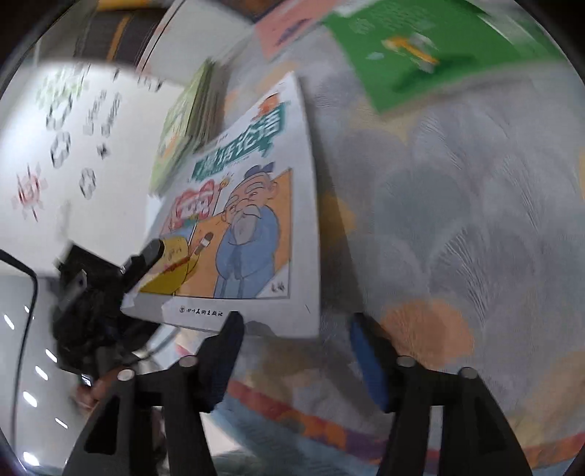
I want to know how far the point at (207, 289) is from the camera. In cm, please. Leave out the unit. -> 14.8
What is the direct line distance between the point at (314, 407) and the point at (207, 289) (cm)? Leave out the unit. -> 11.0
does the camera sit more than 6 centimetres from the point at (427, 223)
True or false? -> True.
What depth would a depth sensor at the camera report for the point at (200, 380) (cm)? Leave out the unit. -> 6.5
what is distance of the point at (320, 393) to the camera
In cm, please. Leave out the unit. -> 12.5
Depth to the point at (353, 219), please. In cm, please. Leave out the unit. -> 11.9
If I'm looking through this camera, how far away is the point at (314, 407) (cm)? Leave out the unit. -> 12.7
